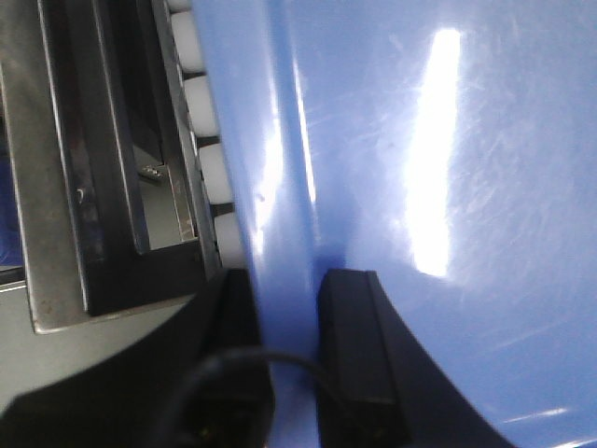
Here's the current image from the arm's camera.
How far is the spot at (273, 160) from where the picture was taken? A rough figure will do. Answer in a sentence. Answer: The spot at (273, 160) appears at a camera distance of 9cm.
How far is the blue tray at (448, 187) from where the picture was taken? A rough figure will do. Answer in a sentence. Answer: The blue tray at (448, 187) appears at a camera distance of 12cm.
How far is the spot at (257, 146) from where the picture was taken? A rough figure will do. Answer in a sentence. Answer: The spot at (257, 146) appears at a camera distance of 9cm.
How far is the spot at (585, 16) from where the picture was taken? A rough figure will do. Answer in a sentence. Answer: The spot at (585, 16) appears at a camera distance of 12cm.
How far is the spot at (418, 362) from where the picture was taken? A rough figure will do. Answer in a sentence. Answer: The spot at (418, 362) appears at a camera distance of 8cm.
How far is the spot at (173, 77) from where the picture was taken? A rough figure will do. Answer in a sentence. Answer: The spot at (173, 77) appears at a camera distance of 25cm.
